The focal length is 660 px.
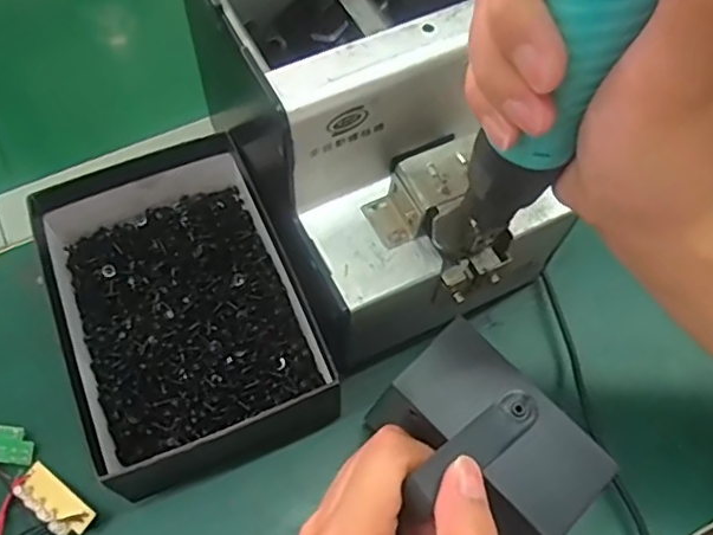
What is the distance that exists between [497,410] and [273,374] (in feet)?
0.414

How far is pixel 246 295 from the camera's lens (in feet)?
1.150

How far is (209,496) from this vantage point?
31.7cm

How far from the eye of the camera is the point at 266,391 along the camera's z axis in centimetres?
32.6

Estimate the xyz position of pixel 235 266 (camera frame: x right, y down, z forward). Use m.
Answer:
(-0.067, 0.000, 0.361)

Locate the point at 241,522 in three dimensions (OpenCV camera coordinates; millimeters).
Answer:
(-55, 122, 311)

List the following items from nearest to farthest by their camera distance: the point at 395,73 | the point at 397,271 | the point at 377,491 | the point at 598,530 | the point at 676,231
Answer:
1. the point at 676,231
2. the point at 377,491
3. the point at 395,73
4. the point at 397,271
5. the point at 598,530

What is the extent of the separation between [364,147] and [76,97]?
26.21 inches

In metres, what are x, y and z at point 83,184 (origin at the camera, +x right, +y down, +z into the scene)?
(-0.146, -0.045, 0.343)

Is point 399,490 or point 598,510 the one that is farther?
point 598,510

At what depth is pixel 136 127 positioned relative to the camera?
2.888 feet

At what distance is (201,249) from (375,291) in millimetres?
128

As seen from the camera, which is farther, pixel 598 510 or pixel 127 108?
pixel 127 108

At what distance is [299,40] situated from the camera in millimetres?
334

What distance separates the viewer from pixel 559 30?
7.04 inches

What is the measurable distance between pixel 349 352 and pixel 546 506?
13.6 centimetres

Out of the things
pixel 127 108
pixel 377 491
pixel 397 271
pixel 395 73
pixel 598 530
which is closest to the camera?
pixel 377 491

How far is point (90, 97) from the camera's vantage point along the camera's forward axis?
842 mm

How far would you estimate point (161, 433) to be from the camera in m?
0.310

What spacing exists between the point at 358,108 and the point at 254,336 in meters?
0.137

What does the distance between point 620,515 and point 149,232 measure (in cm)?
28.5

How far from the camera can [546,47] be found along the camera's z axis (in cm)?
17.8

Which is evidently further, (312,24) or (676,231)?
(312,24)
